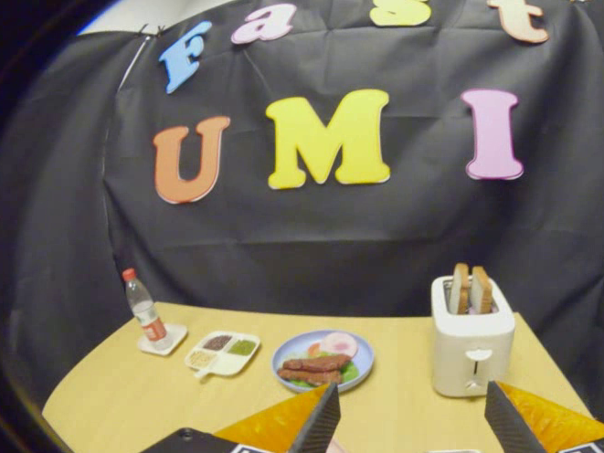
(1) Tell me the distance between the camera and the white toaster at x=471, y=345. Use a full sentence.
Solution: The range from the camera to the white toaster at x=471, y=345 is 31.4 centimeters.
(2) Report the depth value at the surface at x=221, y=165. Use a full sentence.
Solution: The range from the camera to the surface at x=221, y=165 is 88.7 centimeters.
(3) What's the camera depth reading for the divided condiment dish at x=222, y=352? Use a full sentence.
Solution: The depth of the divided condiment dish at x=222, y=352 is 57.3 centimeters.
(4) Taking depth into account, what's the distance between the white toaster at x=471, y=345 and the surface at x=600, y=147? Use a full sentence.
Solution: The Euclidean distance from the white toaster at x=471, y=345 to the surface at x=600, y=147 measures 79.1 centimeters.
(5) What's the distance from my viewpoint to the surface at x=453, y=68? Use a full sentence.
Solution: From the viewpoint of this photo, the surface at x=453, y=68 is 66.9 centimeters away.
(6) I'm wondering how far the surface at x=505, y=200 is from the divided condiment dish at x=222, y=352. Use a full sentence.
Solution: The distance of the divided condiment dish at x=222, y=352 from the surface at x=505, y=200 is about 84.6 centimeters.
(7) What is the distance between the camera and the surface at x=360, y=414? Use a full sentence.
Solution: The surface at x=360, y=414 lies at roughly 36.4 centimeters from the camera.
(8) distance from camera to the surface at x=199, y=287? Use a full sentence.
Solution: The surface at x=199, y=287 appears at a camera distance of 95.7 centimeters.
